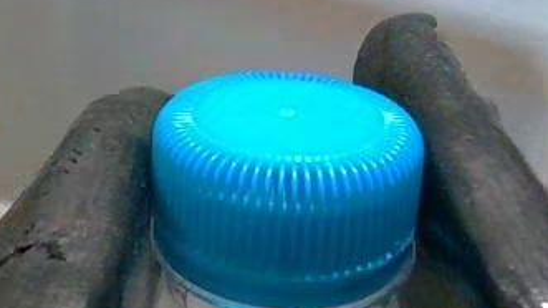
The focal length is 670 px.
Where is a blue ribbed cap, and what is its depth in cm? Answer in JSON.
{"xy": [285, 174], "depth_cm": 6.4}
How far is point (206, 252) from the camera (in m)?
0.07
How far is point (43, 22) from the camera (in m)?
0.33
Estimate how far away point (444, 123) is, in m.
0.07
